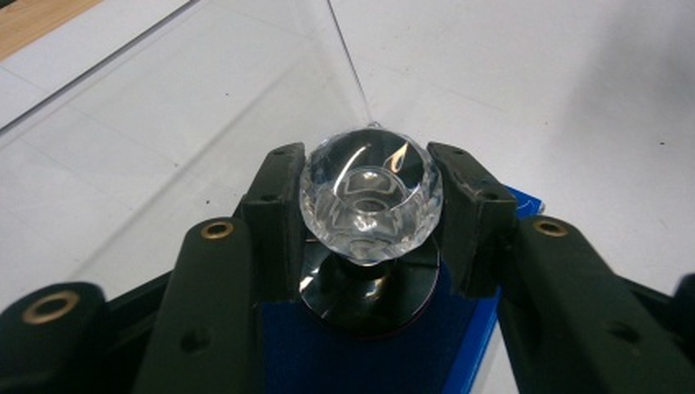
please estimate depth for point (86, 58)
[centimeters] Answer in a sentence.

Point (86, 58) sits 22.5 cm from the camera.

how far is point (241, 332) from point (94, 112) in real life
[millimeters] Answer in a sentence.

A string stretched from point (94, 112) to point (241, 332) would measure 209 mm.

